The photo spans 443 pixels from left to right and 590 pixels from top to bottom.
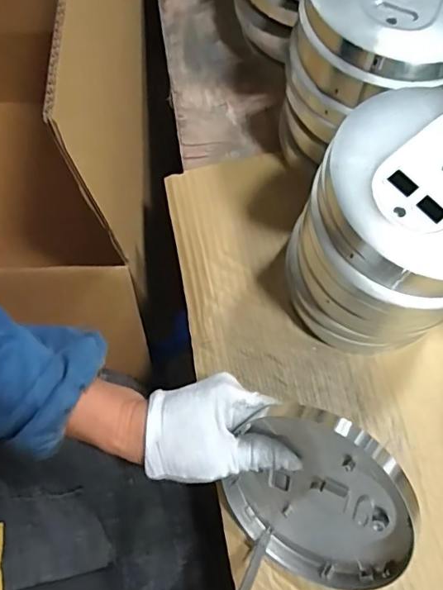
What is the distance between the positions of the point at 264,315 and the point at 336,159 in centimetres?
16.7

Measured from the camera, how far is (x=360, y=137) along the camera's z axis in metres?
0.300

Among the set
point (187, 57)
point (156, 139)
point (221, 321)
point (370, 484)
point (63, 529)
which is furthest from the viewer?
point (156, 139)

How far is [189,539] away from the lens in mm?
450

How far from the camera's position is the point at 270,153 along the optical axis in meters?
0.485

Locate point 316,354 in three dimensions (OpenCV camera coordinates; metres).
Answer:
(0.083, 0.051, 0.417)

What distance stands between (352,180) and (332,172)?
0.015 m

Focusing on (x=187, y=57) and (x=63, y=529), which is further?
(x=187, y=57)

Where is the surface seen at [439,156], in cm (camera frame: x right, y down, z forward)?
(13.2, -8.2, 29.5)

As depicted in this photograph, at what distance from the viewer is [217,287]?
0.445 meters

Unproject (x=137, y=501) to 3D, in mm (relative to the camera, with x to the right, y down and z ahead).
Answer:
(-69, 177, 426)

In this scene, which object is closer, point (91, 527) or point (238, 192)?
point (91, 527)

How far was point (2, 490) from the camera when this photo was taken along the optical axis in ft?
1.204

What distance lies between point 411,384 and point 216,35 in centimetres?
40.9

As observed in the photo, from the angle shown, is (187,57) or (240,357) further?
(187,57)

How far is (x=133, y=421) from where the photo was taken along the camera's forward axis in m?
0.344

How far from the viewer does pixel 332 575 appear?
1.122ft

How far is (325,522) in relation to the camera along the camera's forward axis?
13.40 inches

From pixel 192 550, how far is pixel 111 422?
188 millimetres

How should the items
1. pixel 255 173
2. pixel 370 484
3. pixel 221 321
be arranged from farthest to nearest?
pixel 255 173 → pixel 221 321 → pixel 370 484

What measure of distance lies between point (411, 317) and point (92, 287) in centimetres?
35.5

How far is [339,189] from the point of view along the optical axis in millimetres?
296

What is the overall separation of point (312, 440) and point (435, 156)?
0.631 feet
